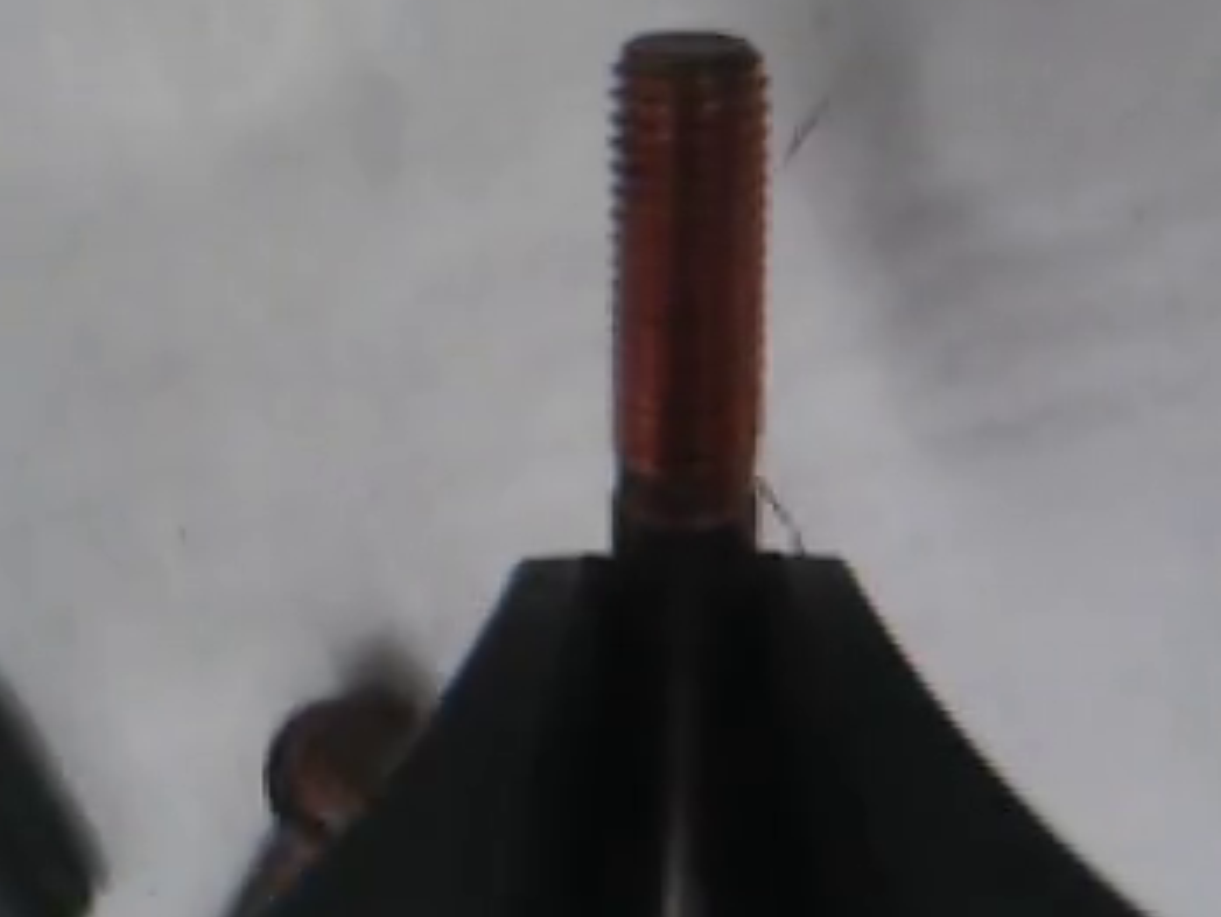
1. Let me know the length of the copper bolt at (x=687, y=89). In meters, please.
0.030 metres.
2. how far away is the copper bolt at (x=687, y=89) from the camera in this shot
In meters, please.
0.100 metres.
